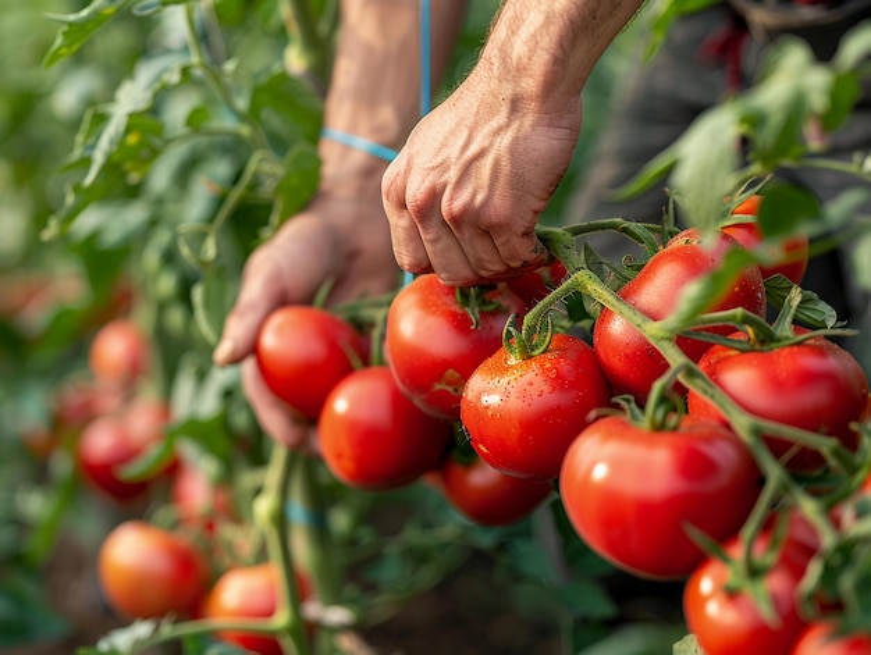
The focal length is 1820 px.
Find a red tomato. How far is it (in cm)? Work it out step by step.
Pixel: (656, 491)
Opposite edges: (561, 497), (758, 484)
Size in the image = sqrt((758 - 561)^2 + (497 - 484)^2) = 197 px
True size ≈ 8.2 cm
Distance = focal length * true size / size in the image = 1820 * 8.2 / 197 = 75.8 cm
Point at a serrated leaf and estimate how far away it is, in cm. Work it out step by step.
Pixel: (132, 106)
Opposite edges: (82, 184), (173, 54)
Size in the image = sqrt((173 - 82)^2 + (184 - 54)^2) = 159 px
True size ≈ 9.0 cm
Distance = focal length * true size / size in the image = 1820 * 9.0 / 159 = 103.0 cm
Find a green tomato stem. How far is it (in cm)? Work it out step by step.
Pixel: (726, 408)
Opposite edges: (576, 271), (835, 533)
Size in the image = sqrt((835 - 576)^2 + (533 - 271)^2) = 368 px
True size ≈ 15.0 cm
Distance = focal length * true size / size in the image = 1820 * 15.0 / 368 = 74.2 cm
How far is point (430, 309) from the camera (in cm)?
88.9
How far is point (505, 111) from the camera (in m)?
0.848
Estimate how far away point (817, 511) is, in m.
0.712
